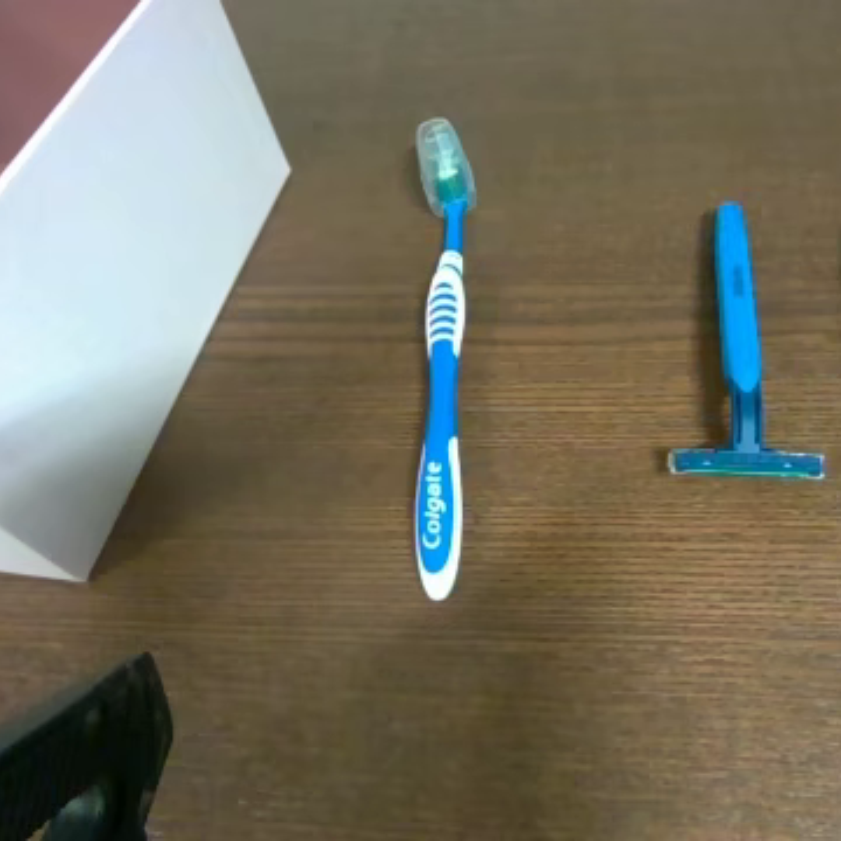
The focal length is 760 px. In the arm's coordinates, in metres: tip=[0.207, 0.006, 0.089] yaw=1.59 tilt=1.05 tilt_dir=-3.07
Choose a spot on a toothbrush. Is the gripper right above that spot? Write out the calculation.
Toothbrush: at (440, 153)
Where the gripper would land: (567, 816)
Offset right in the picture ≈ -0.043 m
Offset up in the picture ≈ 0.223 m
Picture right, in the arm's axes = (cos(yaw), sin(yaw)) = (cos(1.59), sin(1.59)) = (-0.019, 1.000)
Picture up, in the arm's axes = (-sin(yaw), cos(yaw)) = (-1.000, -0.019)
Move = offset right * picture right + offset up * picture up = -0.043 * (-0.019, 1.000) + 0.223 * (-1.000, -0.019) = (-0.222, -0.047) m
Target = tip + move = (0.207, 0.006) + (-0.222, -0.047) = (-0.015, -0.041) m
Length of the move = sqrt((-0.222)^2 + (-0.047)^2) = 0.227 m
Lined up (within 0.02 m)? 0.227 >= 0.02, so no
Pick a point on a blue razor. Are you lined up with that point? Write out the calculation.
Blue razor: at (741, 459)
Where the gripper would land: (567, 816)
Offset right in the picture ≈ 0.053 m
Offset up in the picture ≈ 0.090 m
Picture right, in the arm's axes = (cos(yaw), sin(yaw)) = (cos(1.59), sin(1.59)) = (-0.019, 1.000)
Picture up, in the arm's axes = (-sin(yaw), cos(yaw)) = (-1.000, -0.019)
Move = offset right * picture right + offset up * picture up = 0.053 * (-0.019, 1.000) + 0.090 * (-1.000, -0.019) = (-0.091, 0.051) m
Target = tip + move = (0.207, 0.006) + (-0.091, 0.051) = (0.116, 0.057) m
Length of the move = sqrt((-0.091)^2 + 0.051^2) = 0.104 m
Lined up (within 0.02 m)? 0.104 >= 0.02, so no
